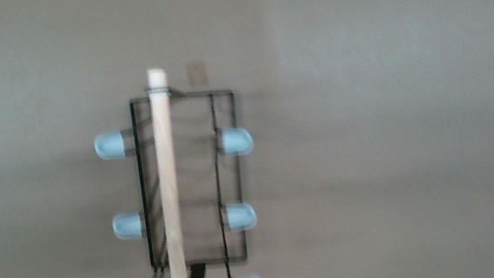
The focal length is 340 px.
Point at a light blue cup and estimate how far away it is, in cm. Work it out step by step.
Pixel: (108, 144)
Endpoints: (94, 148), (124, 144)
Size in the image = sqrt((124 - 94)^2 + (148 - 144)^2) = 30 px
Actual size ≈ 2.6 cm
Distance = focal length * actual size / size in the image = 340 * 2.6 / 30 = 29.5 cm
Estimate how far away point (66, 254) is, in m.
0.464
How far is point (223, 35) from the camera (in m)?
0.415
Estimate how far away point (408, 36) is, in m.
0.413
